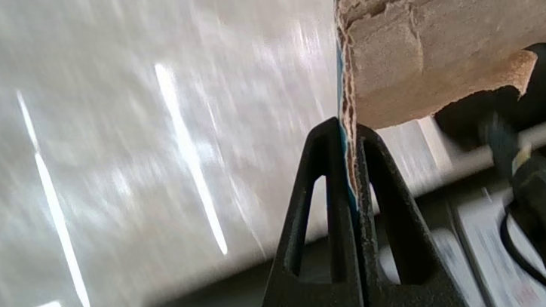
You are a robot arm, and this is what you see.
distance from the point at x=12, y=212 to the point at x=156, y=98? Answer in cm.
The distance is about 15.9 cm.
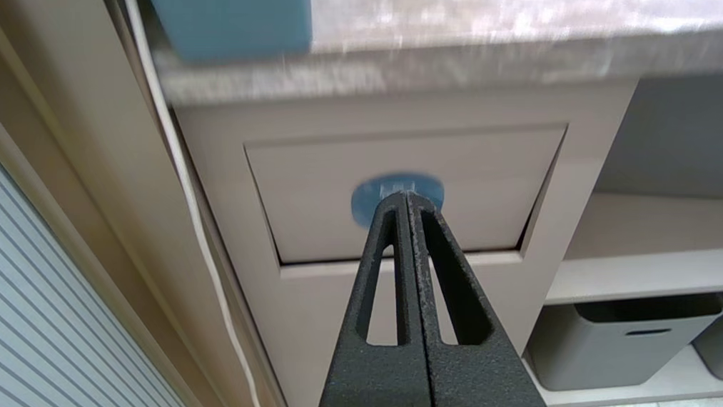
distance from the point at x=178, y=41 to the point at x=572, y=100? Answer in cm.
The distance is about 32.6 cm.
